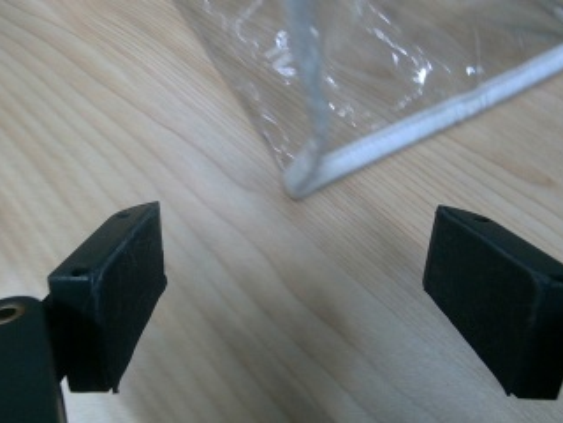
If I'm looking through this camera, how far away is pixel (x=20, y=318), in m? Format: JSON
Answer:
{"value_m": 0.06}
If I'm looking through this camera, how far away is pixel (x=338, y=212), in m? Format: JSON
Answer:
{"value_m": 0.15}
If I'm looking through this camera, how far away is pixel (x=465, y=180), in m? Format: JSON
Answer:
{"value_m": 0.16}
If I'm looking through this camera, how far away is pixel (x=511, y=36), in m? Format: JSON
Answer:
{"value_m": 0.21}
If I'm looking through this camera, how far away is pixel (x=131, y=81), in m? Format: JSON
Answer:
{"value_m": 0.17}
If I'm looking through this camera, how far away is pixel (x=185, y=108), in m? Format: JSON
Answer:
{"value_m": 0.16}
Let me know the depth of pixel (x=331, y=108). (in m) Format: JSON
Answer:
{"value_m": 0.17}
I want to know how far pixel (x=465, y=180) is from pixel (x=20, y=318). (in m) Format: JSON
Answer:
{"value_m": 0.16}
